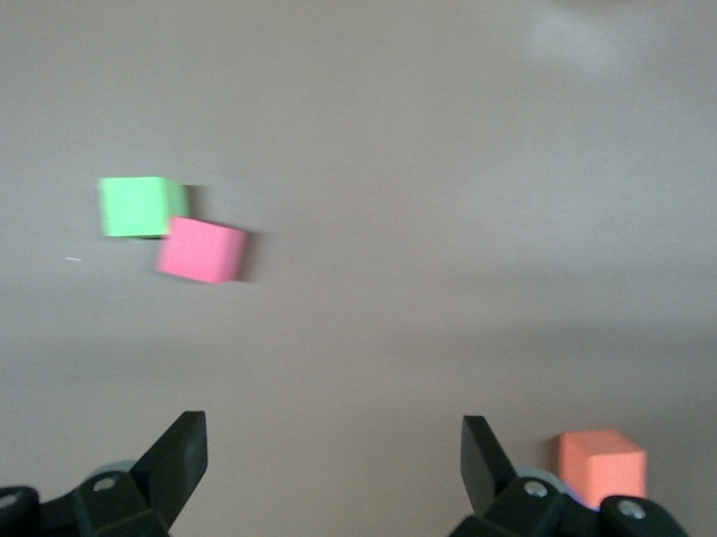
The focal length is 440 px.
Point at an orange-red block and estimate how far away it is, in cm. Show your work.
Position in the image: (602, 465)
Endpoints: (557, 468), (645, 468)
Apparent size = 645 - 557 = 88 px
Real size: about 9.5 cm
Depth = focal length * real size / apparent size = 440 * 9.5 / 88 = 47.5 cm
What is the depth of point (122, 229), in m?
0.445
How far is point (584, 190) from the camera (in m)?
0.510
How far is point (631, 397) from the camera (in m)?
0.527
